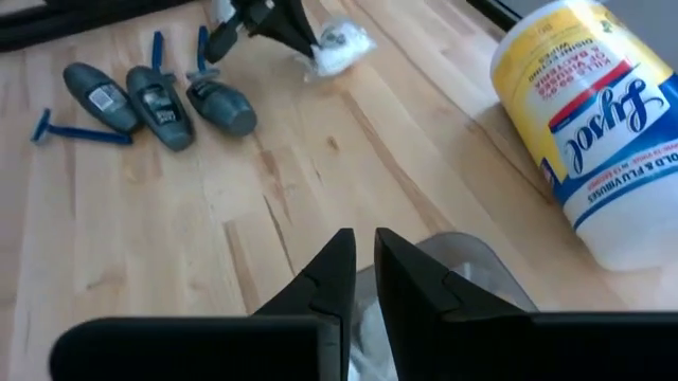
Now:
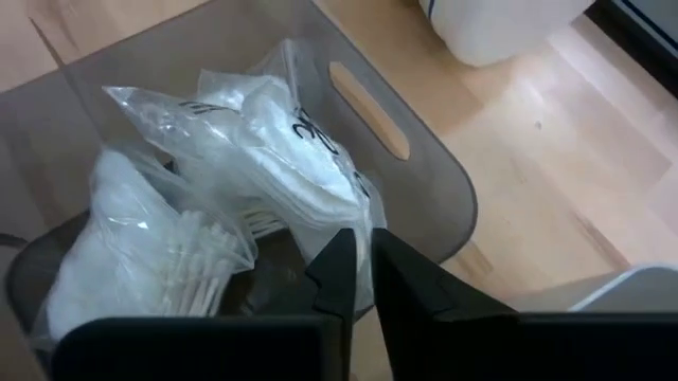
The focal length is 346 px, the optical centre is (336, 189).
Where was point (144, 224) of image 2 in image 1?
out of view
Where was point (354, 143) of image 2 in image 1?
hidden
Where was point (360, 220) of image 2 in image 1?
out of view
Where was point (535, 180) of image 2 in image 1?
out of view
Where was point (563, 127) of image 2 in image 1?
out of view
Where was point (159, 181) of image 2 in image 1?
[357, 360]
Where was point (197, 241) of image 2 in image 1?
out of view
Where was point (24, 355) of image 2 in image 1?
out of view
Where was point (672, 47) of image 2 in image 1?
out of view
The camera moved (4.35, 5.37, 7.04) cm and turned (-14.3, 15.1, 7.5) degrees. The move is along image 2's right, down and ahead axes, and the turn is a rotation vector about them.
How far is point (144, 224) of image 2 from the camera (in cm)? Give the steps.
Same point in image 1: out of view, so can't triangulate
Depth ≈ 14.1 cm
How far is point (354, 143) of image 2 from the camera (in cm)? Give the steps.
Same point in image 1: hidden, so can't triangulate
Depth ≈ 22.1 cm
